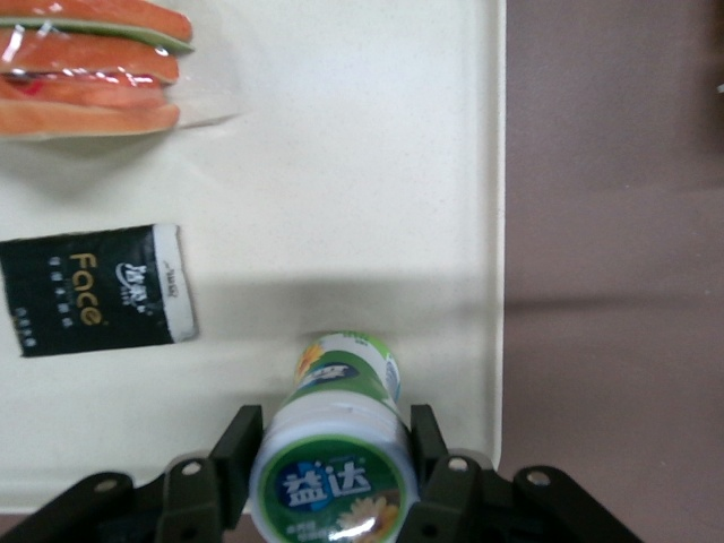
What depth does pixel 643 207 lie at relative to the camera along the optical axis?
20.2 centimetres

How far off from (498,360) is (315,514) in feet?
0.384

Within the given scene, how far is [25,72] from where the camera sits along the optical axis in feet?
0.464

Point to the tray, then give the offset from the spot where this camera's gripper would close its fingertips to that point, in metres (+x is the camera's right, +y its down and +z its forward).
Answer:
(373,170), offset (0.013, -0.101, 0.048)

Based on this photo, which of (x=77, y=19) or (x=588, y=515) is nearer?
(x=588, y=515)

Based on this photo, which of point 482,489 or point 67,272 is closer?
point 482,489

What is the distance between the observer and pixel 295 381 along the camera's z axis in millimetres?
204

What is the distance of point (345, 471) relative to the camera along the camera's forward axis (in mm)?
131

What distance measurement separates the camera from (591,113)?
197mm

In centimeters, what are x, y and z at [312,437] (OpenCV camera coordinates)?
(-1.6, 4.9, 12.9)

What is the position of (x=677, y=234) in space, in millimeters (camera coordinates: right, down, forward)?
(145, -18, 202)

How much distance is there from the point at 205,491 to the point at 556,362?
0.573 ft

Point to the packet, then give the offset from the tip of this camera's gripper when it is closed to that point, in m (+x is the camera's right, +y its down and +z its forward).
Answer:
(96, 289), offset (-0.107, -0.046, 0.032)

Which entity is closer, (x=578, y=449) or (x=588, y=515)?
(x=588, y=515)

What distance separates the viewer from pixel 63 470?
9.22 inches

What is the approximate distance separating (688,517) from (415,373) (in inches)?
6.30

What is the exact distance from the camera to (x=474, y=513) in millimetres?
87

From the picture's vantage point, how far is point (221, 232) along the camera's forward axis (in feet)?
0.692

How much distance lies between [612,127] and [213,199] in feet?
0.619

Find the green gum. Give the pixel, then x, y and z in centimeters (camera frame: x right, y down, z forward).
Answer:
[336, 454], at (-0.9, 5.5, 13.0)
